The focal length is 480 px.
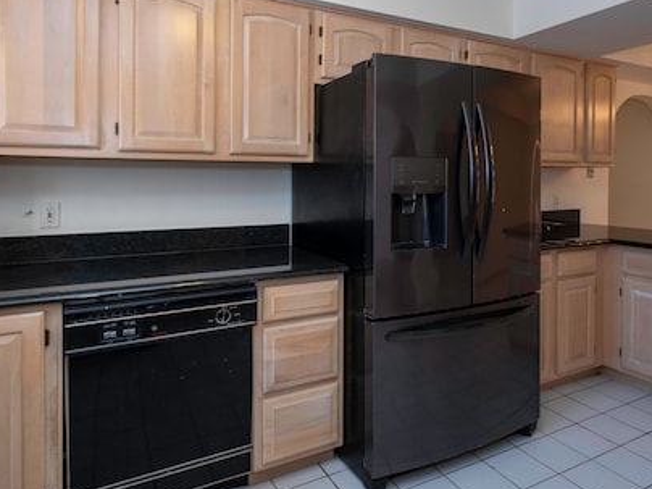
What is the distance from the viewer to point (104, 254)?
2.24 m

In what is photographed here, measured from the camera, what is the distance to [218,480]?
6.41ft

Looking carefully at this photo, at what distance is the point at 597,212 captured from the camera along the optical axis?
3.64 metres

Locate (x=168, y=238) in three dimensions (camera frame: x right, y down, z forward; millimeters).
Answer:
(-760, -37, 2366)

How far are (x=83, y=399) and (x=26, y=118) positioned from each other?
3.32ft

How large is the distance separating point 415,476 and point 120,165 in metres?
1.94

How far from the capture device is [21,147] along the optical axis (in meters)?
1.76

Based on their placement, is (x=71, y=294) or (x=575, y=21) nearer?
(x=71, y=294)

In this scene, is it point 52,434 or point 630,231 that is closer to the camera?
point 52,434

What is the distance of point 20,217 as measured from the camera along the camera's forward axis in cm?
210

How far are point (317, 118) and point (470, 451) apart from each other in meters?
1.68

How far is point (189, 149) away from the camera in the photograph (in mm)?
2010

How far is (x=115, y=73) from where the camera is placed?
1866 millimetres

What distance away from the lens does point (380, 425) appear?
6.43 feet

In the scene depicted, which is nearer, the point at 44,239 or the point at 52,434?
the point at 52,434

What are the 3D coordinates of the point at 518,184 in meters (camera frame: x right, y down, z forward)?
(0.87, -0.27, 2.11)

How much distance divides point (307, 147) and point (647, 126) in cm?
387

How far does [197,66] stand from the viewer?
1987mm

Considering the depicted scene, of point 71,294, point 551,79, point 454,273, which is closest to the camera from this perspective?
point 71,294

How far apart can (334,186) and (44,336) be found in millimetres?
1225

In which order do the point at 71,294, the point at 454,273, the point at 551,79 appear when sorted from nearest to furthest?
the point at 71,294 → the point at 454,273 → the point at 551,79

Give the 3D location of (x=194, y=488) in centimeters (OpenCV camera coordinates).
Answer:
(-50, 93, 191)

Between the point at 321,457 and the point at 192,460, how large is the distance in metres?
0.60
